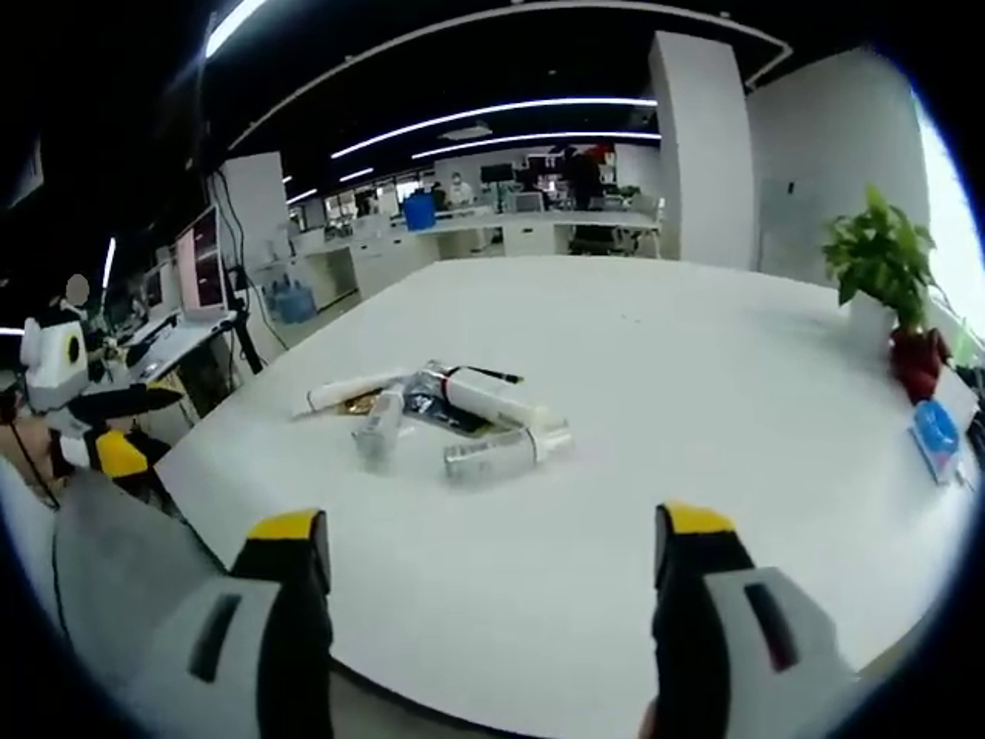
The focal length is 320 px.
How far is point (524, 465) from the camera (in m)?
0.290
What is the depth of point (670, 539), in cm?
7.3
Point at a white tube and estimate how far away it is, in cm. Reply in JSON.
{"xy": [333, 393], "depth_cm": 40.7}
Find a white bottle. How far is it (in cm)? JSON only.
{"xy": [504, 454], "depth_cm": 27.9}
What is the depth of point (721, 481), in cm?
23.2
